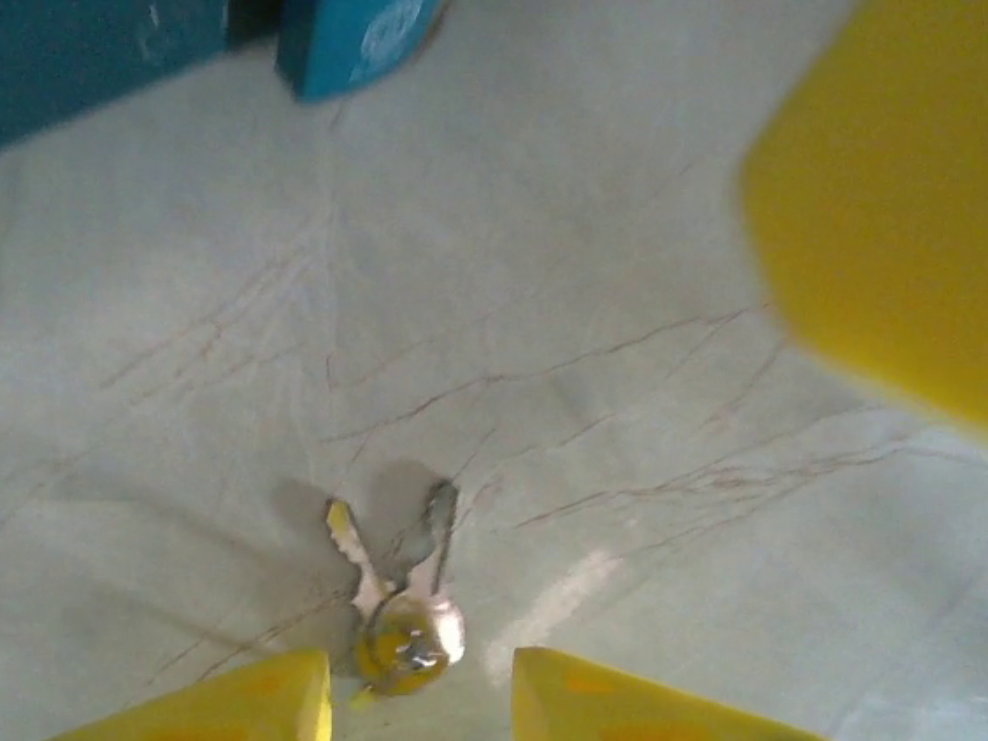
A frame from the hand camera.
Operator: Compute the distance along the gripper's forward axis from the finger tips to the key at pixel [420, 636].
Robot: 0.5 inches
